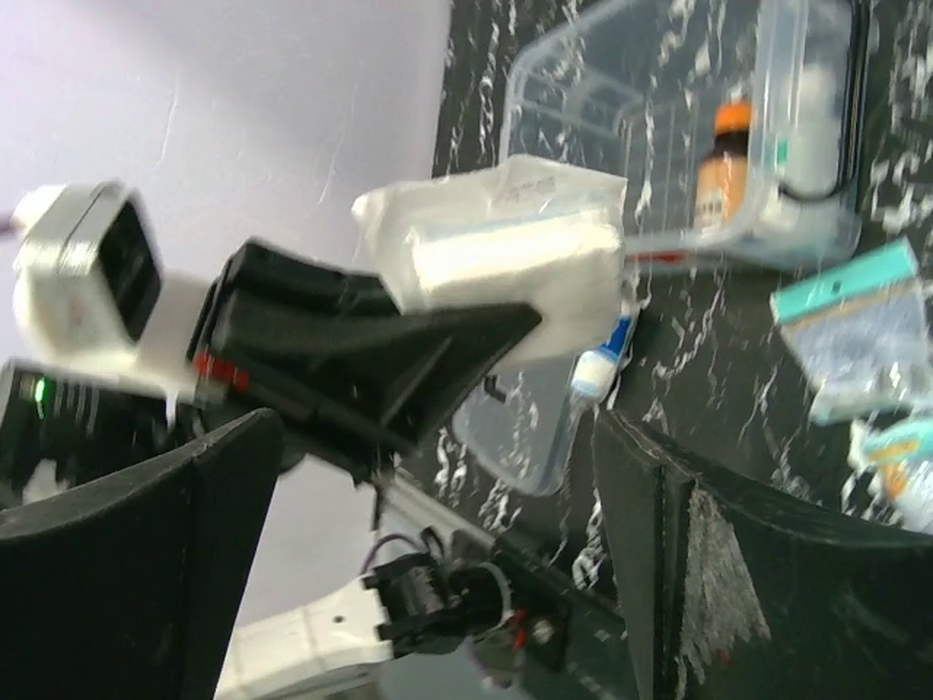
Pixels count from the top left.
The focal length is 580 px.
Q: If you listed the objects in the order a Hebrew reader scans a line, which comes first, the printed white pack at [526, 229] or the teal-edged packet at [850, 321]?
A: the teal-edged packet
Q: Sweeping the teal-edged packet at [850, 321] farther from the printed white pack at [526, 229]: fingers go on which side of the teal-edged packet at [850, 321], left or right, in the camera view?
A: left
